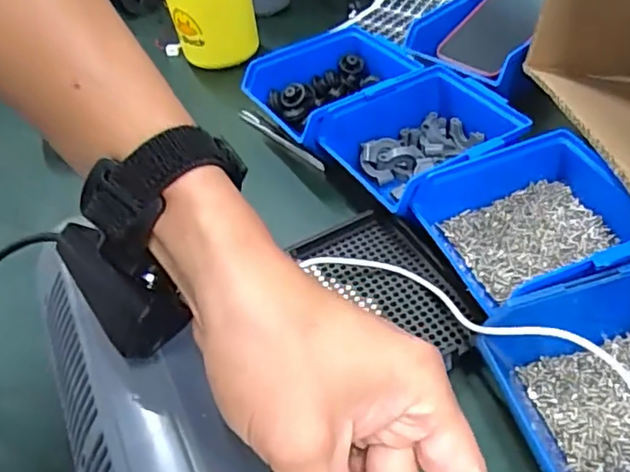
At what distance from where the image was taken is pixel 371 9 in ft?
2.498

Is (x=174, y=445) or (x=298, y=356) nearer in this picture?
(x=298, y=356)

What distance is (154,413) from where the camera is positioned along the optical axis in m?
0.278

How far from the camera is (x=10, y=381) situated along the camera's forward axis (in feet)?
1.323

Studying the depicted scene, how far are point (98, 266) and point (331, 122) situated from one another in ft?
0.833

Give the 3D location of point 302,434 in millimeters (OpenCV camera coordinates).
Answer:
(-4, 69, 207)

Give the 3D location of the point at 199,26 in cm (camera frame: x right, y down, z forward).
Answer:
(-12.5, -22.8, 64.6)

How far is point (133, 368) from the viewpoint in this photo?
0.967 feet

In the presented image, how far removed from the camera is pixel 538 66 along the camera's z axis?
1.613 ft

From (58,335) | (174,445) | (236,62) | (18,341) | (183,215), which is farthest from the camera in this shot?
(236,62)

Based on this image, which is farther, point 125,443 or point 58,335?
point 58,335

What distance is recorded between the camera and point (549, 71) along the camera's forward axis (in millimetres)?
492

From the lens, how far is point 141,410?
278 millimetres

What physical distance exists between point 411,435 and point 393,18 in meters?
0.615

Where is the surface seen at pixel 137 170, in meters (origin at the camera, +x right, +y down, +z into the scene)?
(-0.070, -0.026, 0.239)

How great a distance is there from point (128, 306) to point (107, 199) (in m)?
0.054

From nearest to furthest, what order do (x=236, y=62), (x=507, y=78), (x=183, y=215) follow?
1. (x=183, y=215)
2. (x=507, y=78)
3. (x=236, y=62)

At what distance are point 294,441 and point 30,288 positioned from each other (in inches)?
10.73

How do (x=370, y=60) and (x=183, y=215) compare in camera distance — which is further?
(x=370, y=60)

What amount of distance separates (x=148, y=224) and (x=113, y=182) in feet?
0.073

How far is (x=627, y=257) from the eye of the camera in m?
0.327

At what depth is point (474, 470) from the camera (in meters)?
0.224

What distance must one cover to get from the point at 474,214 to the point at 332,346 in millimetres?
249
